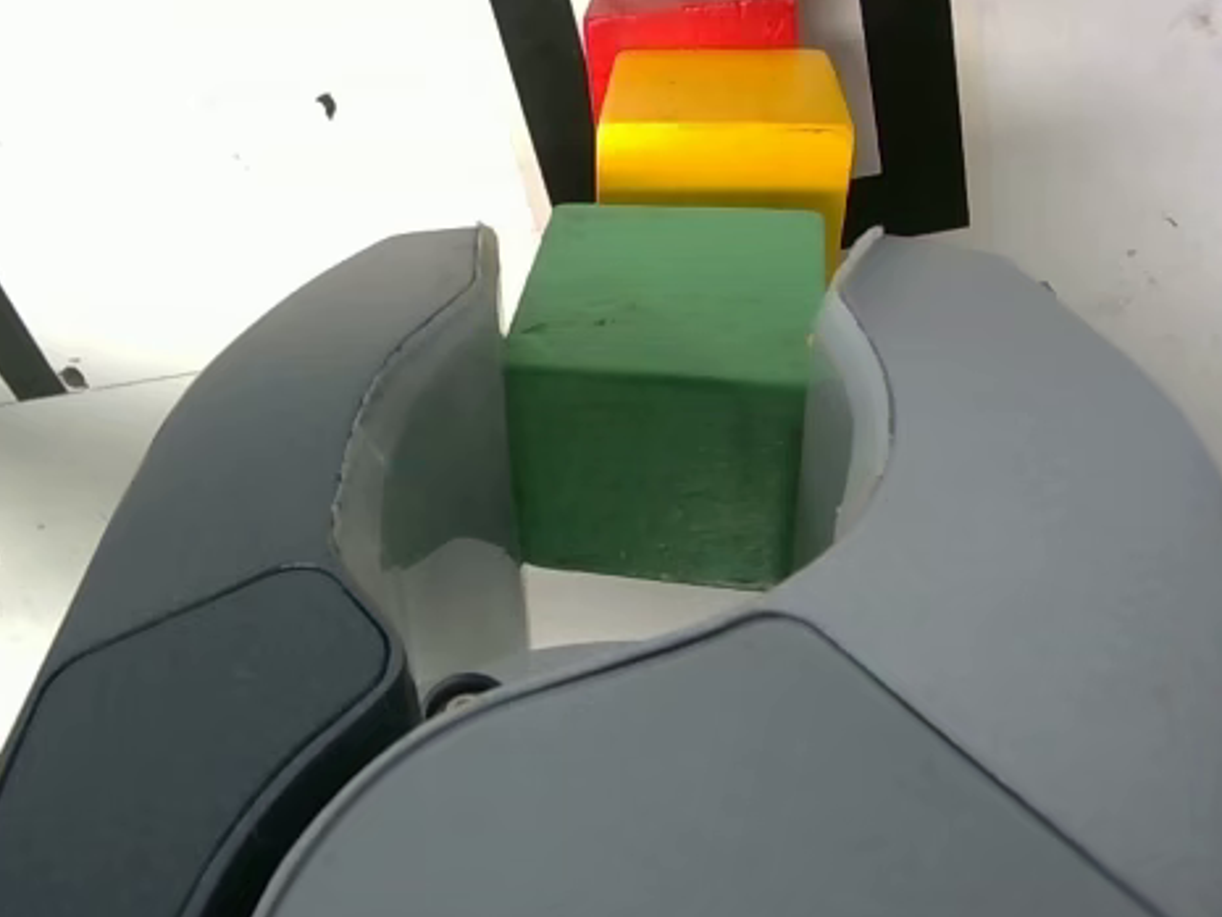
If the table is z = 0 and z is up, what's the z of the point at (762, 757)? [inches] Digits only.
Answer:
7.9
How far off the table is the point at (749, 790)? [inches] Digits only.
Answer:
8.0
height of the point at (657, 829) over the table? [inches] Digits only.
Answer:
8.1
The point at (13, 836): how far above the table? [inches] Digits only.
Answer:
8.2
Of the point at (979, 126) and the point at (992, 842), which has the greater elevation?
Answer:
point at (992, 842)
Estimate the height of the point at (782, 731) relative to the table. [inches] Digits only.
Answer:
7.8
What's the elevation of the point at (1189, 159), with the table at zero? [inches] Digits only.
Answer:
0.0
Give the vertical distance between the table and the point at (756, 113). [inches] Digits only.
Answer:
3.0
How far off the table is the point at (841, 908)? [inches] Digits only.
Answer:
8.2
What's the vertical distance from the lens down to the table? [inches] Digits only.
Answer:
9.3
